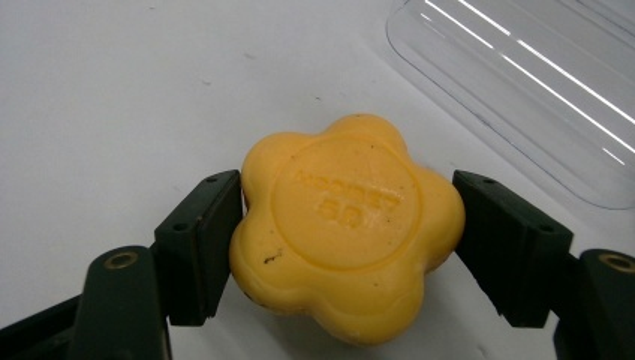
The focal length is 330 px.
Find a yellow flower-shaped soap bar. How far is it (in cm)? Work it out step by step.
Location: (348, 225)
Edges: (294, 314), (390, 123)
Span in pixels = sqrt((390 - 294)^2 + (314 - 123)^2) = 214 px
Actual span: about 5.0 cm
Depth = focal length * actual span / span in pixels = 330 * 5.0 / 214 = 7.7 cm
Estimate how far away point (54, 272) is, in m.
0.106
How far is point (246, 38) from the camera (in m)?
0.144
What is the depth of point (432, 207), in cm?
7.2
